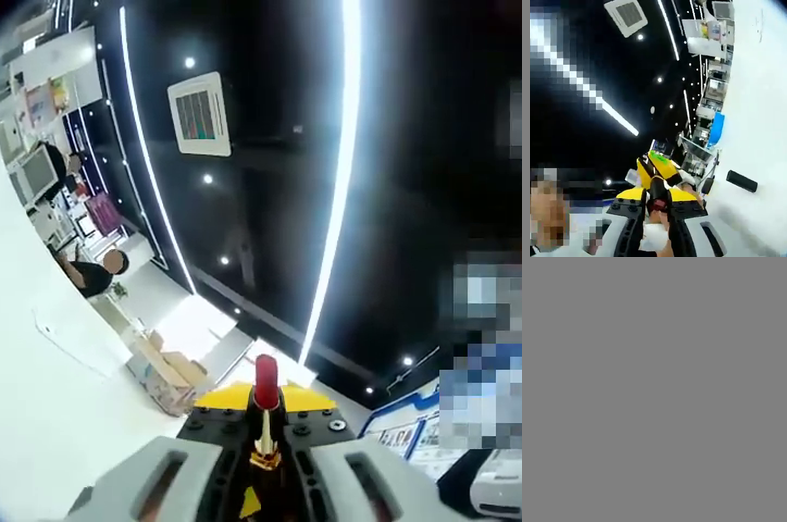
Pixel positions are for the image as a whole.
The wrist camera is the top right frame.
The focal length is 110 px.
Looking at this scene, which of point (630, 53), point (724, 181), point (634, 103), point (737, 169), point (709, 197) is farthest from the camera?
point (634, 103)

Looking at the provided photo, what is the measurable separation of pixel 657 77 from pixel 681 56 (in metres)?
1.952

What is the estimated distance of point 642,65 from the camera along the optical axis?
2878 mm

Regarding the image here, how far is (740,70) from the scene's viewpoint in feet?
1.346

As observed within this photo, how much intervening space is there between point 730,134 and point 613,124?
2.715 meters

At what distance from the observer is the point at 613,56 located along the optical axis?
81.46 inches

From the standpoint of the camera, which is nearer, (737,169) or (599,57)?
(737,169)

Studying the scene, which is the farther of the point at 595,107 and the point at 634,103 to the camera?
the point at 634,103

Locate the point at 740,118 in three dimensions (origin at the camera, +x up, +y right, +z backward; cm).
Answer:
(4.0, 29.5, -32.7)

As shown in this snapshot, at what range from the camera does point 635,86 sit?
9.671ft

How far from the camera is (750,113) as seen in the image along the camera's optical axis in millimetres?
225

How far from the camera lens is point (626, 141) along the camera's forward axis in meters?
3.306

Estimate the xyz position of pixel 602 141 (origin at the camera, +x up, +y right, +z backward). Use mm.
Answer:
(-302, -1404, -2579)

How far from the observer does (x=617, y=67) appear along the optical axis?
2286 millimetres

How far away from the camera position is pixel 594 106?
2.138 m

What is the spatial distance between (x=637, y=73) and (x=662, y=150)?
2.281 metres

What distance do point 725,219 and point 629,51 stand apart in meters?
3.189

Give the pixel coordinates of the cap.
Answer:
(657, 188)
